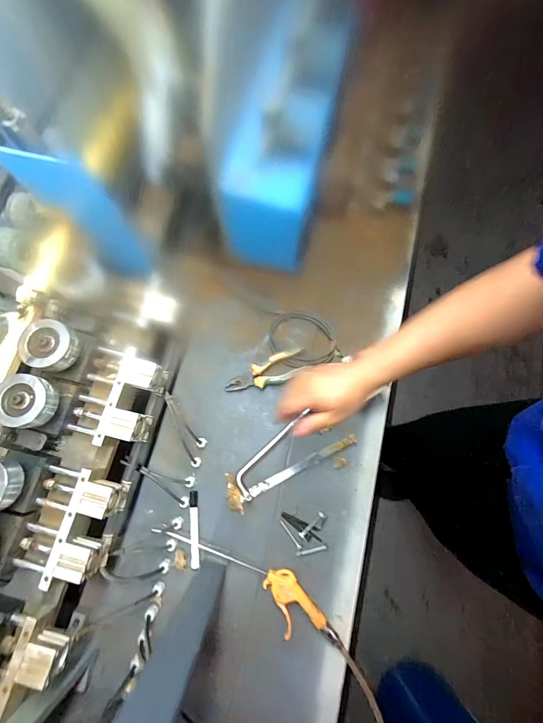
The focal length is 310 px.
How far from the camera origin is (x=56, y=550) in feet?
1.399

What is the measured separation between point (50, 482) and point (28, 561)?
11.3 cm

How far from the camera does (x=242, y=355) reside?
68.8cm

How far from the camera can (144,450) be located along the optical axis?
0.608m

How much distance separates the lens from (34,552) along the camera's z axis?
1.476 ft

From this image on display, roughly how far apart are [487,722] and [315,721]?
2.118 feet

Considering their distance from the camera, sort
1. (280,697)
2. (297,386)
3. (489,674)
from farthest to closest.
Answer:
(489,674)
(280,697)
(297,386)

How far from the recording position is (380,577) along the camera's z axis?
3.687 ft

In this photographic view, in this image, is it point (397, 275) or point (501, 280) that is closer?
point (501, 280)

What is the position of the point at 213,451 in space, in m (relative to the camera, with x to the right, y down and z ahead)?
(-0.121, 0.188, 0.626)

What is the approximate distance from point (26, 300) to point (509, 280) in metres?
0.628

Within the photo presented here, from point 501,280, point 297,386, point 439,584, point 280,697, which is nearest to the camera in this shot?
point 501,280

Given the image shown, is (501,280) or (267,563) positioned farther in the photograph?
(267,563)

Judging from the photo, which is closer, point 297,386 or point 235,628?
point 297,386

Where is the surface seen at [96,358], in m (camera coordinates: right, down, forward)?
(-0.301, -0.003, 0.522)

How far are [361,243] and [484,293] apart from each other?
55.7 cm

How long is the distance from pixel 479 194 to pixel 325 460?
100.1 cm

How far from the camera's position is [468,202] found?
102.3 cm

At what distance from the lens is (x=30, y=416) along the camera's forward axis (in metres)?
0.423

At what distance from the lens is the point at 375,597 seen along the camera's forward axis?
108.6 centimetres

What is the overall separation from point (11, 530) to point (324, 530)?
0.529 metres

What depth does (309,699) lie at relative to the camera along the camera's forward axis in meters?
0.545

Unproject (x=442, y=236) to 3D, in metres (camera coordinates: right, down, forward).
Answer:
(0.631, -0.459, 1.145)
